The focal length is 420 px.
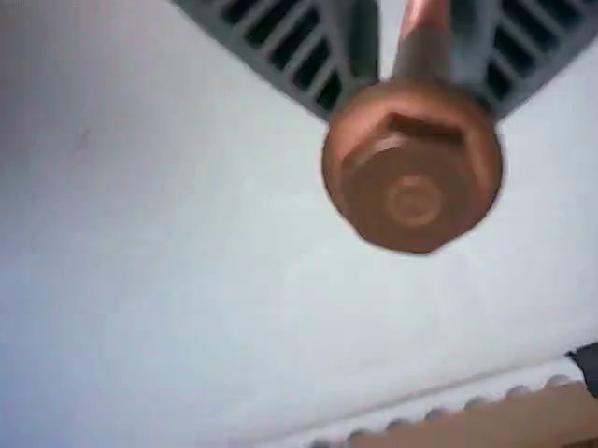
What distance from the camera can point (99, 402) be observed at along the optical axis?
30.7cm

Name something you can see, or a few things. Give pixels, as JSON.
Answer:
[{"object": "copper bolt", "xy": [411, 168]}]

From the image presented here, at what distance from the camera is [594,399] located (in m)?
0.29

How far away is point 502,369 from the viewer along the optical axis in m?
0.29

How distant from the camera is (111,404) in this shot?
1.004 feet

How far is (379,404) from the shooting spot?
0.30 meters

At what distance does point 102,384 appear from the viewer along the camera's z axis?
309mm

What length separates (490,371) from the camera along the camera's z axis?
29.4 cm

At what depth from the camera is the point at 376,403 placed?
297 mm
